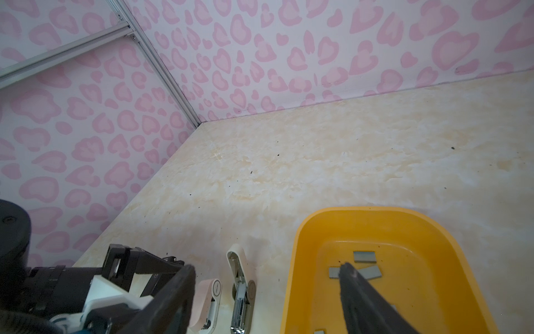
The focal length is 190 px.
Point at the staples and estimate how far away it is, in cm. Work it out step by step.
Location: (364, 257)
Edge pixels: (354, 256), (375, 257)
Size in the image = √((375 - 354)² + (257 - 256)²) = 21 px
Physical size ≈ 2.7 cm
Depth = focal length × physical size / size in the image = 190 × 2.7 / 21 = 24.4 cm
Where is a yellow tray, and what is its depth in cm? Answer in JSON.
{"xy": [375, 213], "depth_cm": 23.4}
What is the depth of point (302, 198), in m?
0.37
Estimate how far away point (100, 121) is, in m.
0.63
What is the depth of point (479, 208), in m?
0.25
